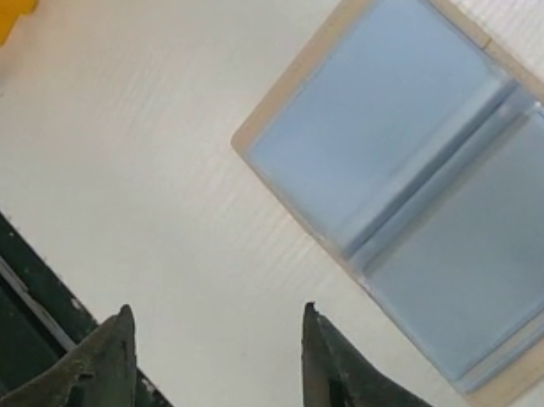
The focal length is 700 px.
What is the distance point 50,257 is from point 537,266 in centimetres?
24.4

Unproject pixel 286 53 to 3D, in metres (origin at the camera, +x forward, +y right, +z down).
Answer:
(0.304, 0.006, -0.064)

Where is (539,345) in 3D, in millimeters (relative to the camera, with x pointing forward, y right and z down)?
(258, 99, 53)

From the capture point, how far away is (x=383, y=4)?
281 millimetres

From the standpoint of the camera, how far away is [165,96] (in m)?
0.333

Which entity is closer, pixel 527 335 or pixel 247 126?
pixel 527 335

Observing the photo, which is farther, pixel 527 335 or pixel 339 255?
pixel 339 255

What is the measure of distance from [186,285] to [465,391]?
135 mm

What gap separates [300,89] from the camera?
0.297 m

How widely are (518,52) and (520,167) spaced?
0.043 meters

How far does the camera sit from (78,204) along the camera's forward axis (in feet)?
1.180

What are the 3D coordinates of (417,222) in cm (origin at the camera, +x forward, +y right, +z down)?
(27.3, 5.6, 0.7)

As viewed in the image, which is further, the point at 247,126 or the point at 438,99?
the point at 247,126

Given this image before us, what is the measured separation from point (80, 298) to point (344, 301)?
14.7 cm

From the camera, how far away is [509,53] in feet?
0.860

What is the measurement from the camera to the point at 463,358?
268mm

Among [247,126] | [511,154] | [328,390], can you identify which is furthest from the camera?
[247,126]

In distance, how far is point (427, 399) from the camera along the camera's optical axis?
0.913 feet

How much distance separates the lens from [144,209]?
34.1 centimetres

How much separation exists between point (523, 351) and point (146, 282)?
177 millimetres

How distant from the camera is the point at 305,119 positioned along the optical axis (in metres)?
0.296

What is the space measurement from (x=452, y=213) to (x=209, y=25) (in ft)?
0.458

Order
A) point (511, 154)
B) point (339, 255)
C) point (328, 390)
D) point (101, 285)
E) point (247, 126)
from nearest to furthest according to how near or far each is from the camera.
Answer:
1. point (328, 390)
2. point (511, 154)
3. point (339, 255)
4. point (247, 126)
5. point (101, 285)
